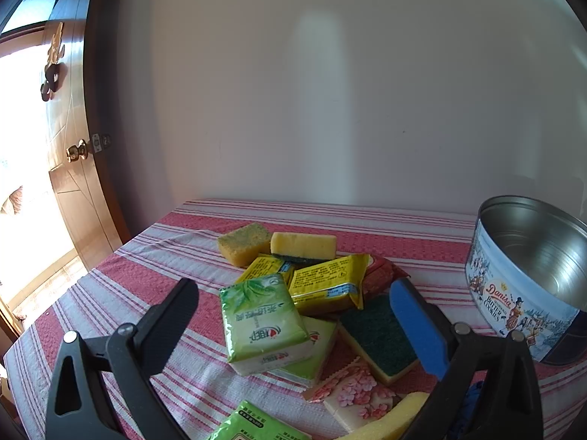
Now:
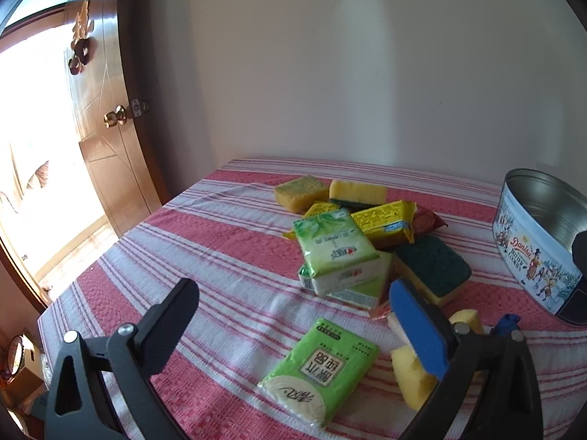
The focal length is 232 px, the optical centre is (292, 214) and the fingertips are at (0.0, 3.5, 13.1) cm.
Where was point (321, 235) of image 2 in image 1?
[243, 309]
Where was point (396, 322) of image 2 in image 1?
[334, 407]
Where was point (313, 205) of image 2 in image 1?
[256, 259]
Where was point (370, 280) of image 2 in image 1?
[302, 360]
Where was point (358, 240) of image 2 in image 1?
[285, 318]
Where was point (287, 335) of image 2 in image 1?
[217, 410]
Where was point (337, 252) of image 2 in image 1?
[257, 333]
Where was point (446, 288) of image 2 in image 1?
[399, 364]
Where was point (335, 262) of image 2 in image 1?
[254, 347]
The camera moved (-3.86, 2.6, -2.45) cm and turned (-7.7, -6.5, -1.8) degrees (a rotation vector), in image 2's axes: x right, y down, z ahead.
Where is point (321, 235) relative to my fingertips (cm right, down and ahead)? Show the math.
In image 1: (243, 309)
Lens distortion: small
Without the rotation = (243, 309) rotated by (7.7, 6.5, 1.8) degrees = (269, 272)
Shift in x = 269 - 321 = -52 px
Pixels from centre = 269 - 292 = -23 px
Depth = (focal length * move right - pixels from centre * move ahead) / shift = (232 * (-3.86) - (-23) * (-2.45)) / (-52) = (-895.52 - 56.35) / (-52) = -951.87 / (-52) = 18.3 cm
Right of the camera = (x - centre x) * depth / focal length = (321 - 292) * 18.3 / 232 = 2.3 cm
Down from the camera = (y - centre y) * depth / focal length = (235 - 214) * 18.3 / 232 = 1.7 cm
From the fingertips = (right, down, depth) - fingertips = (2.3, 1.7, 18.3) - (0.0, 3.5, 13.1) = (2.3, -1.8, 5.2) cm
Would closing now pinch that exact spot? no
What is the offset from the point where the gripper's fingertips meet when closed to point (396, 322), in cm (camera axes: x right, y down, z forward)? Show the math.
In image 1: (334, 407)
Lens distortion: too large to triangulate
Depth by eye ~ 13.6 cm
Right of the camera ~ 7.1 cm
Down from the camera ~ 7.4 cm
From the fingertips = (right, down, depth) - fingertips = (7.1, 7.4, 13.6) - (0.0, 3.5, 13.1) = (7.1, 3.9, 0.5) cm
Would closing now pinch that exact spot? no
